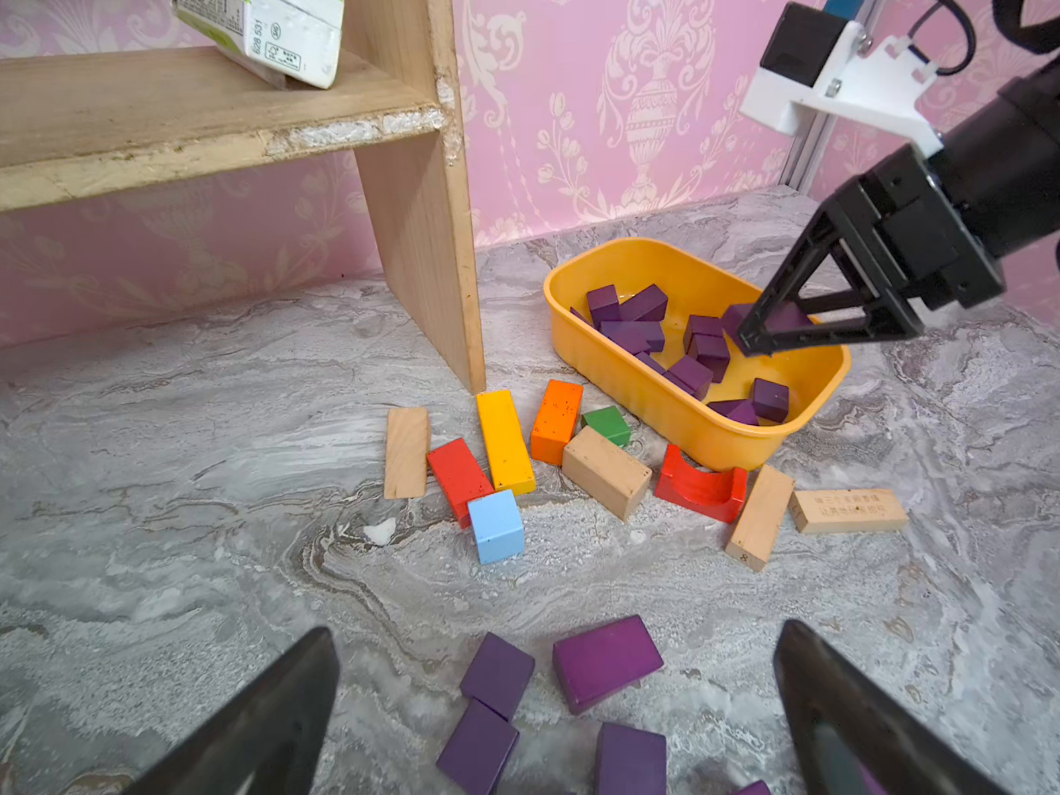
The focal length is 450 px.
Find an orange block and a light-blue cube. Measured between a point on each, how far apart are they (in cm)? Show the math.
Orange block: pixel (560, 407), depth: about 35.1 cm
Light-blue cube: pixel (494, 511), depth: about 28.8 cm
Offset in the image plane: about 7.4 cm
Depth offset = 35.1 - 28.8 = 6.3 cm
Total distance = sqrt(offset in the image plane^2 + depth offset^2) = sqrt(7.4^2 + 6.3^2) = 9.7 cm
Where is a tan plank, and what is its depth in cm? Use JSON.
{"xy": [750, 544], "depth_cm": 29.6}
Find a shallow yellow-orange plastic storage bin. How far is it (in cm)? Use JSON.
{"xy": [631, 263], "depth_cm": 47.5}
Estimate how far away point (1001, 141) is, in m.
0.171
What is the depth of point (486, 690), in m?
0.234
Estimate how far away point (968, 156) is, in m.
0.178
